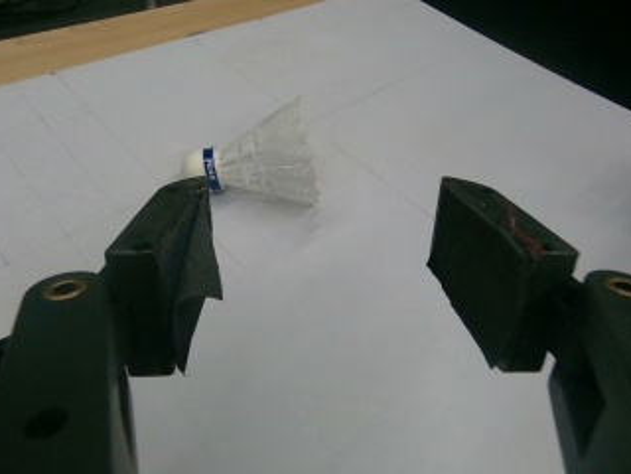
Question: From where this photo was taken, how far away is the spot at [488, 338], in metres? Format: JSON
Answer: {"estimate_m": 0.089}

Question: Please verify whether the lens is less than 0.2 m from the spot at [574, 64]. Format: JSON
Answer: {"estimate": false}

